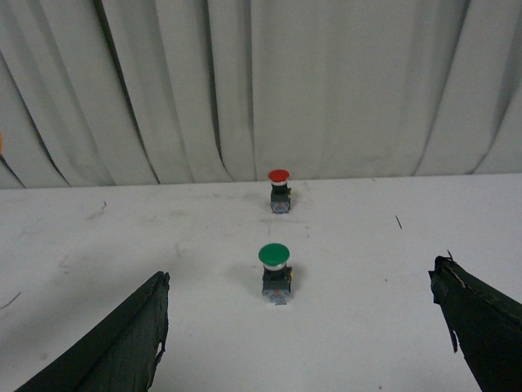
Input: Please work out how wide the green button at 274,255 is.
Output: 1.5 inches
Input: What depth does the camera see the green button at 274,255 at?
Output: 15.8 inches
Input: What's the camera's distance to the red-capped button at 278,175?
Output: 22.9 inches
